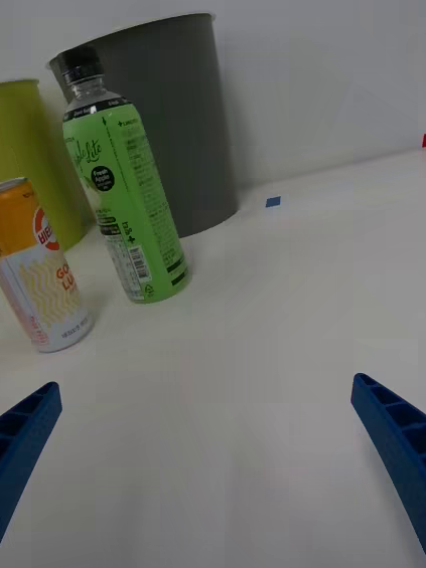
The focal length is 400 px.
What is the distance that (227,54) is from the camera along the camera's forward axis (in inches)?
21.23

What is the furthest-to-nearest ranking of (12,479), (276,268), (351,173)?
(351,173), (276,268), (12,479)

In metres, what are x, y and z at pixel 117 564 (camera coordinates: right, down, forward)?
(-0.039, 0.113, 0.160)

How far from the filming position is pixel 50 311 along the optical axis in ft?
1.000

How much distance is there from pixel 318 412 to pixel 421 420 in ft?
0.287

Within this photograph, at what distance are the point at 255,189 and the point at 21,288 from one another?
0.403m

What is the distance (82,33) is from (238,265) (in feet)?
1.396

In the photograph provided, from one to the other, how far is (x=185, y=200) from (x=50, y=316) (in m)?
0.227

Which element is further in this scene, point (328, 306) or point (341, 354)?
point (328, 306)

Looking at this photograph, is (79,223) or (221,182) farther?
(79,223)

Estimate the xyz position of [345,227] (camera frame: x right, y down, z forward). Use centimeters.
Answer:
(13.2, -5.6, 39.3)

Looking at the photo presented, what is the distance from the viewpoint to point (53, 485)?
20.3 cm

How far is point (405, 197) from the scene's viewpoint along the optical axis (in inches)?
16.60

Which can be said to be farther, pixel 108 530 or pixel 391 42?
pixel 391 42

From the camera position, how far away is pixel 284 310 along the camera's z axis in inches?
11.48

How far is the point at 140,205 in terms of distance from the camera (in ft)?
1.037

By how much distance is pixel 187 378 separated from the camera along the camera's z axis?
0.824 ft

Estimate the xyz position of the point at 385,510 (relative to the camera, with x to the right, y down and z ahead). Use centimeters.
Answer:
(6.6, 8.7, 15.2)

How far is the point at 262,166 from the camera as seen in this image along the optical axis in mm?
614

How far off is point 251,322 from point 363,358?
8.6 cm

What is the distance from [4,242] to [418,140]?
567mm

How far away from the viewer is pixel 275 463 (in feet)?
0.597

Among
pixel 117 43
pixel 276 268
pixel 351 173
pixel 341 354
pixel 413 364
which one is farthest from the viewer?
pixel 351 173
